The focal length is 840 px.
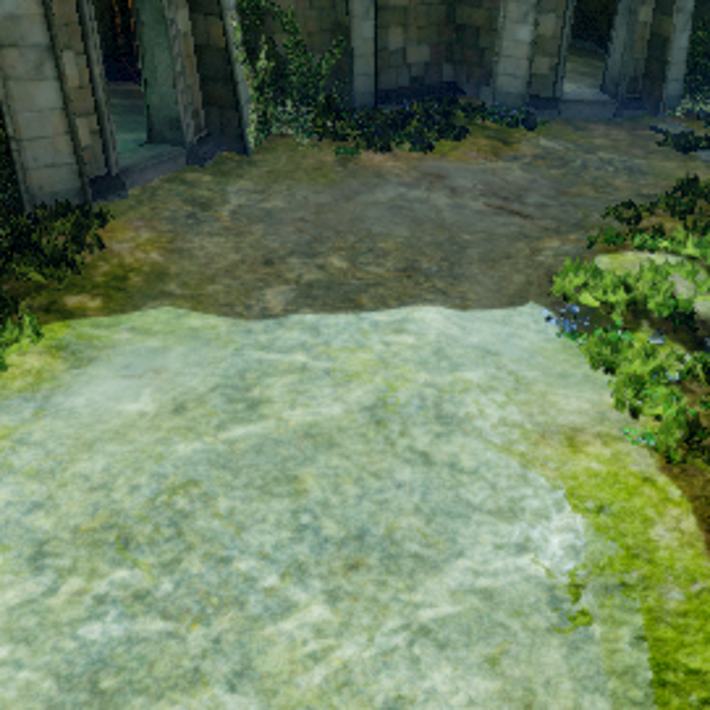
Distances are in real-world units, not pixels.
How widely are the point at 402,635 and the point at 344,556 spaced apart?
0.96 meters

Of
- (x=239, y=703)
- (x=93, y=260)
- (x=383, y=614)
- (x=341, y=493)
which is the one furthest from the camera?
(x=93, y=260)

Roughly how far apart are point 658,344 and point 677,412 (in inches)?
89.6

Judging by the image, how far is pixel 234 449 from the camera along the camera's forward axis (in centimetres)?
835

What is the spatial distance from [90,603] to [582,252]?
359 inches

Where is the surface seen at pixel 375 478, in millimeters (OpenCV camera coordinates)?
(246, 1203, 7996)

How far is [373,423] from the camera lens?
8.76 metres

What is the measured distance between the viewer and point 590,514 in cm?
757

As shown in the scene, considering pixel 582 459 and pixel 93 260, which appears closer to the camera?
pixel 582 459

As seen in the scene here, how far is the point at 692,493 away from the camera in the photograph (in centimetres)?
785

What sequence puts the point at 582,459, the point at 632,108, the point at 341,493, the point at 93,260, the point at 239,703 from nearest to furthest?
1. the point at 239,703
2. the point at 341,493
3. the point at 582,459
4. the point at 93,260
5. the point at 632,108

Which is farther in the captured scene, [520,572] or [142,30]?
[142,30]

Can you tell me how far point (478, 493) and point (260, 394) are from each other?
107 inches

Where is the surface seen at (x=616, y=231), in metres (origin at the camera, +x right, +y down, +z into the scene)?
(4.27, -1.95, 13.16)

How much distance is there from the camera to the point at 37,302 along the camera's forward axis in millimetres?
11517

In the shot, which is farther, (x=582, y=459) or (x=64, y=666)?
(x=582, y=459)

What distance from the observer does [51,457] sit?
8.32 metres

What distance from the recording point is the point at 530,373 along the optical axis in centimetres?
982

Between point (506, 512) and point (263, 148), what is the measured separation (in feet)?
37.8

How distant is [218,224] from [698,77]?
1536 cm

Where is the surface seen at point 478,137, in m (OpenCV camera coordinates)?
(2.83, -4.70, 18.61)

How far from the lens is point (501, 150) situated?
18.0 m

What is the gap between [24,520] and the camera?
295 inches
